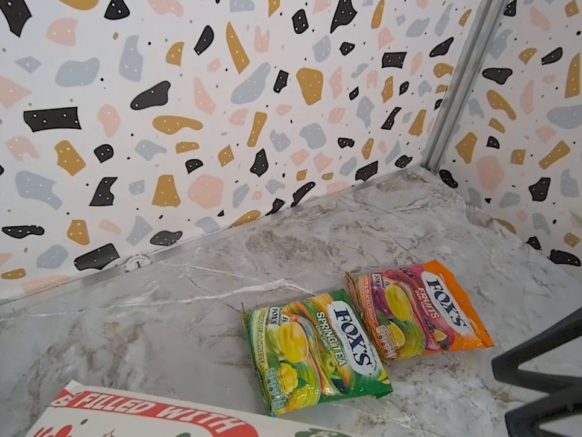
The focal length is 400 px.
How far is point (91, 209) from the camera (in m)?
0.514
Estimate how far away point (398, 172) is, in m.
0.802
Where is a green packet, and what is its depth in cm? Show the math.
Position in the image: (310, 344)
Endpoints: (254, 367), (372, 340)
Size in pixels = √((372 − 254)² + (367 − 340)²) = 121 px
Physical size ≈ 14.3 cm
Distance from the camera = focal length × physical size ÷ size in pixels = 400 × 14.3 ÷ 121 = 47.3 cm
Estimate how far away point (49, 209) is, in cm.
48.3
